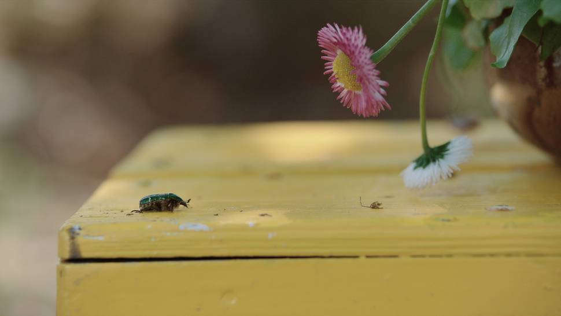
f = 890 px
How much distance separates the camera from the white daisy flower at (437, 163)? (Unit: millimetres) 314 millimetres
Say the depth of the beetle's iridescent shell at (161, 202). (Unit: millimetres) 310 millimetres
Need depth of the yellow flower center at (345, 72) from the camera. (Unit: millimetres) 297 millimetres
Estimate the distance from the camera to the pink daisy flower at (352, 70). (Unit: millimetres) 296 millimetres
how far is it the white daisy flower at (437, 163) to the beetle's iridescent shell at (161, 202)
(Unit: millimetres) 97 millimetres
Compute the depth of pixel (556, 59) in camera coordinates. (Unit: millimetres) 313 millimetres
